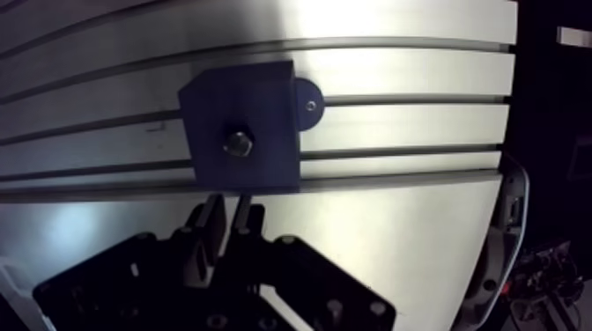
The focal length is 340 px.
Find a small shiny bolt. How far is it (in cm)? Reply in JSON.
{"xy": [239, 143], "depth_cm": 21.1}
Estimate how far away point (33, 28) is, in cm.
23.9
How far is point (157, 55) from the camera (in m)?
0.259
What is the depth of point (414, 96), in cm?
27.8
